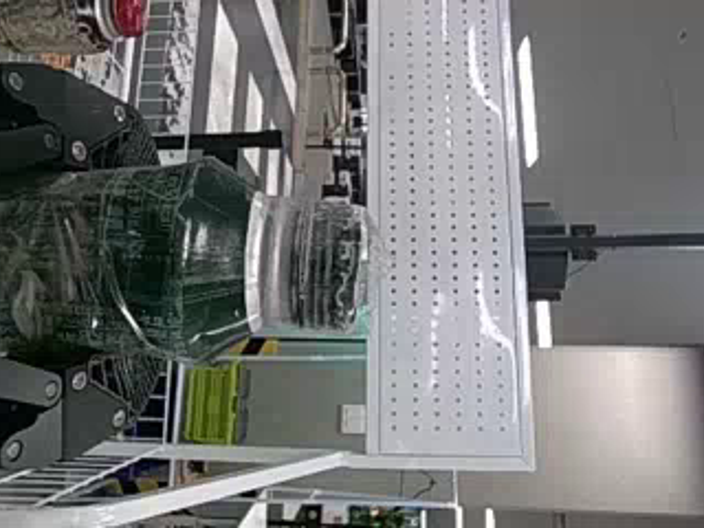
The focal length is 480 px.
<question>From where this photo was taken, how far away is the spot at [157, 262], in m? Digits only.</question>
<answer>0.113</answer>
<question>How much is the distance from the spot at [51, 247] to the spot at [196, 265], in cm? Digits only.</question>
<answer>4.0</answer>
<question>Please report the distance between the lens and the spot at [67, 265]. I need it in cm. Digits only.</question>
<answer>11.7</answer>
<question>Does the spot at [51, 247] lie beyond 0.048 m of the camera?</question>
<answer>Yes</answer>
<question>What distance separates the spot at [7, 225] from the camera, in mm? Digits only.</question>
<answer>120</answer>
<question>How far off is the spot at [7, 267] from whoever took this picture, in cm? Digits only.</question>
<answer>11.9</answer>
